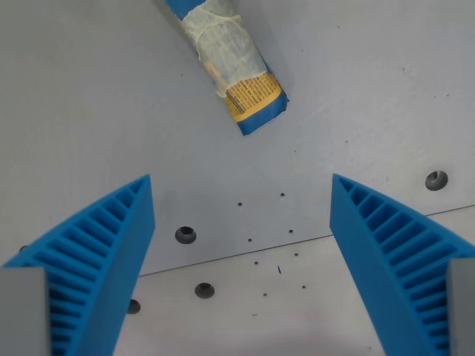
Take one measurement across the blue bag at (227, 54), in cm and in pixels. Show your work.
True size ≈ 3.7 cm
Opposite edges: (205, 68), (252, 41)
Apparent size = √((252 - 205)² + (68 - 41)²) = 54 px
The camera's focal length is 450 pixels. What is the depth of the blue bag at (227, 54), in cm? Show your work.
Distance from the camera = focal length × true size / apparent size = 450 × 3.7 / 54 = 30.8 cm
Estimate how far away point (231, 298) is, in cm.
41.5
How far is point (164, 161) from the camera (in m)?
0.35
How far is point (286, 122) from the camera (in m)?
0.34
